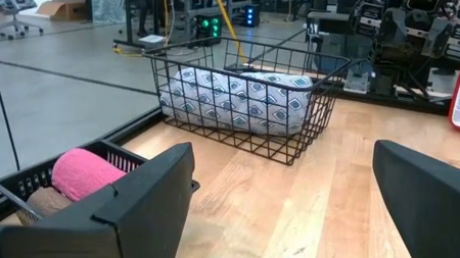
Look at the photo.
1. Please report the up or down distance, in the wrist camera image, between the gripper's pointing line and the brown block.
down by 130 mm
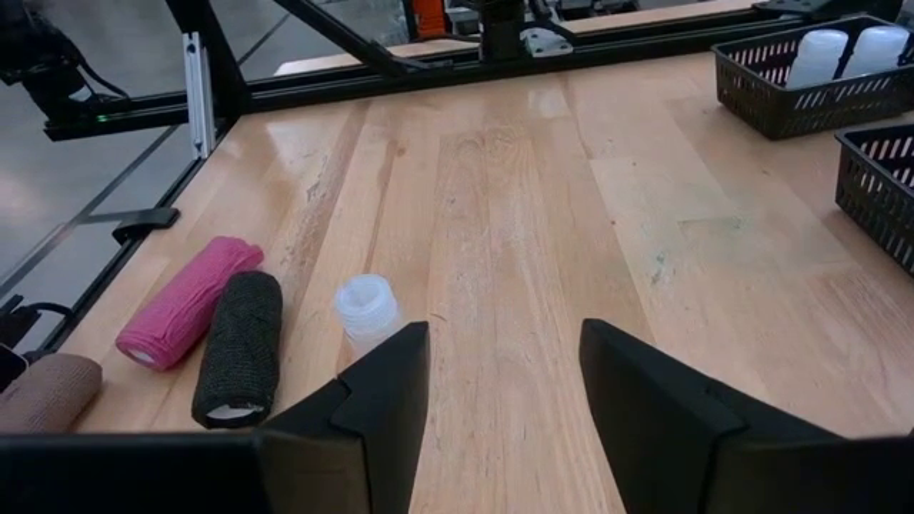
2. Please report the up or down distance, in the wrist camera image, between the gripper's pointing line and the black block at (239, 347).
down by 88 mm
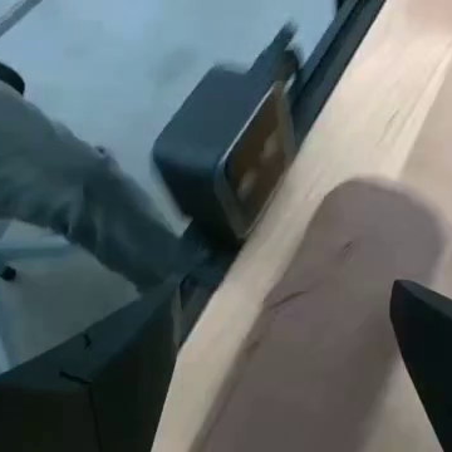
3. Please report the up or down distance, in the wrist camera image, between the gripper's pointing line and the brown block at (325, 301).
down by 15 mm
